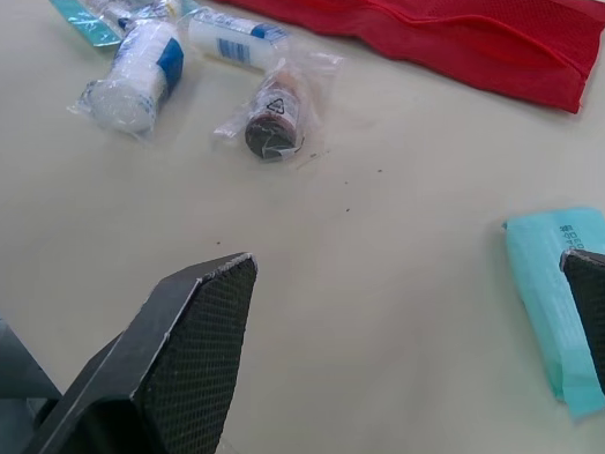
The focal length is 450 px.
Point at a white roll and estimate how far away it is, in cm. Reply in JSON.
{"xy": [237, 41], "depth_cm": 29.9}
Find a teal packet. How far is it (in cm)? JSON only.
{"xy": [537, 238], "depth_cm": 20.7}
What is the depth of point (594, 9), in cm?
39.4
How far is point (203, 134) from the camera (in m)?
0.264
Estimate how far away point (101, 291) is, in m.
0.193
